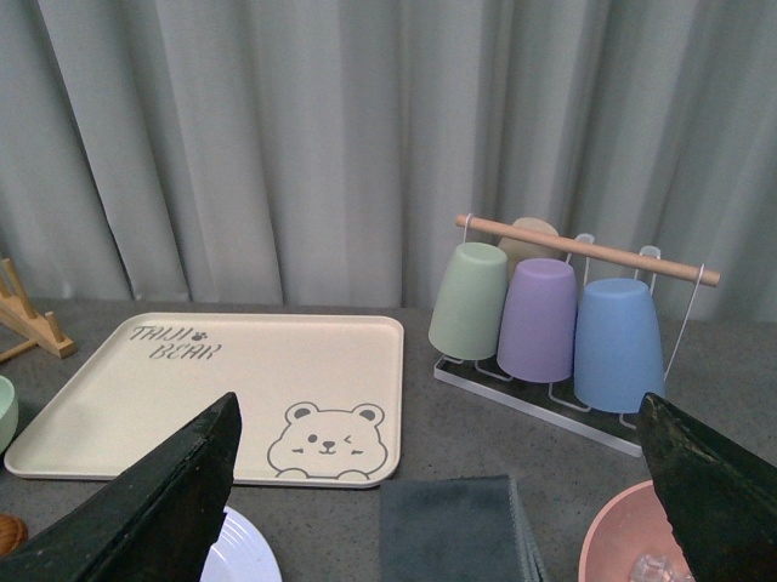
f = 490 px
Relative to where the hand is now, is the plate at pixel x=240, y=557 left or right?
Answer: Left, that's it.
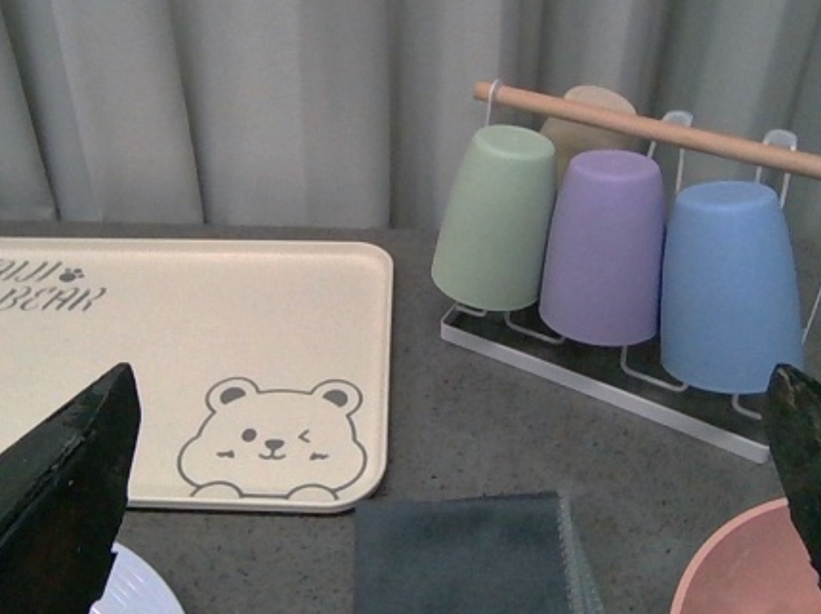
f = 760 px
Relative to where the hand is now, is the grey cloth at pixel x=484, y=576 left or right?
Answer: Right, that's it.
